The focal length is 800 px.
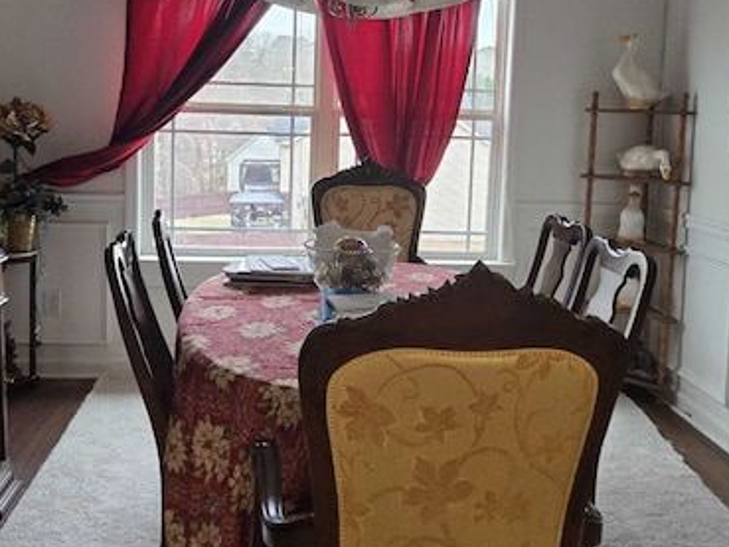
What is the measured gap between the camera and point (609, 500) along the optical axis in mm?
2895

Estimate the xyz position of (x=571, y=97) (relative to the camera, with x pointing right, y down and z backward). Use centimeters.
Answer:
(103, -87, -393)

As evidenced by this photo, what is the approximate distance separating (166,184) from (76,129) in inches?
20.1

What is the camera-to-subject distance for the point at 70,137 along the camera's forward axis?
148 inches

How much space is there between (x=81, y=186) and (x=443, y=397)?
3.06m

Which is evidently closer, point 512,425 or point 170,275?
point 512,425

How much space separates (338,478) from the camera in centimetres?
125

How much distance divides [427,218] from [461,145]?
41 centimetres

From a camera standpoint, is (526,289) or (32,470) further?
(32,470)

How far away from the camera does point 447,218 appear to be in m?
4.14

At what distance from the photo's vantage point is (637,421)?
3634mm

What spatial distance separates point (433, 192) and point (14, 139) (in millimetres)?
2016

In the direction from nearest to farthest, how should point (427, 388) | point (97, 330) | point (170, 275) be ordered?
1. point (427, 388)
2. point (170, 275)
3. point (97, 330)

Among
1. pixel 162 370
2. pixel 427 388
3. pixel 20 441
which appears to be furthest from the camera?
pixel 20 441

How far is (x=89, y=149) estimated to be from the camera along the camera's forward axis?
3777 mm

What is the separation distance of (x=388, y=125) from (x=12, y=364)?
207cm

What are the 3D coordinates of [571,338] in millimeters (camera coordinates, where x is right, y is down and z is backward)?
(305, 94, -1205)

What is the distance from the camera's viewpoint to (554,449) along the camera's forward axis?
4.19ft

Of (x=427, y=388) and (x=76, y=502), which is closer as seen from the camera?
(x=427, y=388)

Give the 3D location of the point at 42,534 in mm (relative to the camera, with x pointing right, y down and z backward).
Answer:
(-1003, 805, -2565)

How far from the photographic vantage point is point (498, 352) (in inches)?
46.5

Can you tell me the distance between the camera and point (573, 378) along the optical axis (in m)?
1.23

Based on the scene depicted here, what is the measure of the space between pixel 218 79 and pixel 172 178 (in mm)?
545
